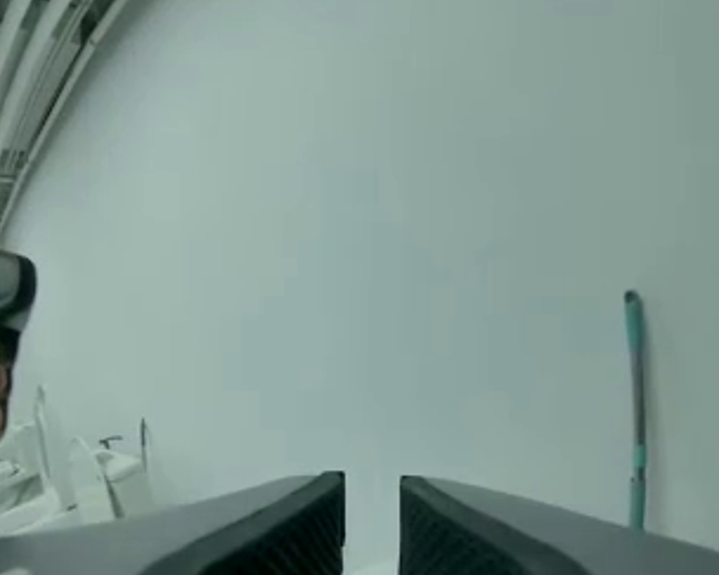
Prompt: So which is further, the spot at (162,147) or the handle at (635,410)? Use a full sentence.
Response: Of the two, the spot at (162,147) and the handle at (635,410), the farther is the spot at (162,147).

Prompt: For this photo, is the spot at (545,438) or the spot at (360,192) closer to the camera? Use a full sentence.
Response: From the camera's viewpoint, the closer of the spot at (545,438) and the spot at (360,192) is the spot at (545,438).

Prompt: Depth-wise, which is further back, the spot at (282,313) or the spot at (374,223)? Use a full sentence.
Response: In terms of distance to the camera, between the spot at (282,313) and the spot at (374,223) the larger belongs to the spot at (282,313).

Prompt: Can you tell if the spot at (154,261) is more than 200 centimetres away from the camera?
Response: no

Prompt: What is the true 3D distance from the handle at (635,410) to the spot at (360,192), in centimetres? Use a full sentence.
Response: A string stretched from the handle at (635,410) to the spot at (360,192) would measure 63.8 centimetres.

